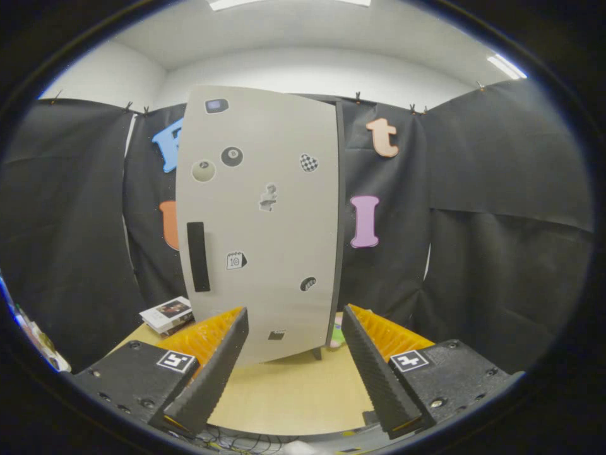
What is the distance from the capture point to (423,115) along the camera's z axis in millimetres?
990

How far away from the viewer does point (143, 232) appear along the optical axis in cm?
97.1

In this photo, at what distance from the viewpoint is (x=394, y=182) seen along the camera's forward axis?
1.067 metres

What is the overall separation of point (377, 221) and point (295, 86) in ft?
3.434

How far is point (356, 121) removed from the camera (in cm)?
103.0

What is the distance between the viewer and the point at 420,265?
114.3cm

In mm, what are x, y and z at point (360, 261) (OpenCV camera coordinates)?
(325, 217, 1111)

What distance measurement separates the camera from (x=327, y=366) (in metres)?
0.545

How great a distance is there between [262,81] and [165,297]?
1680mm

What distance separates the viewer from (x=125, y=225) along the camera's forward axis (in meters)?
0.943

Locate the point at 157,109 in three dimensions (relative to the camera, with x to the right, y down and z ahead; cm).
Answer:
(-95.7, -94.1, 90.5)

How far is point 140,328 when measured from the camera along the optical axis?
0.567m

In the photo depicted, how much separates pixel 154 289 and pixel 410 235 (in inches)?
64.66

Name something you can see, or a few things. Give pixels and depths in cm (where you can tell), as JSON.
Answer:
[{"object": "dark handle", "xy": [197, 256]}, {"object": "small box", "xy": [167, 315], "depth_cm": 62.5}, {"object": "shoe cabinet", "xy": [259, 221]}, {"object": "counter", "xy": [290, 391]}]

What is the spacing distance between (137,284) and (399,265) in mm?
1666
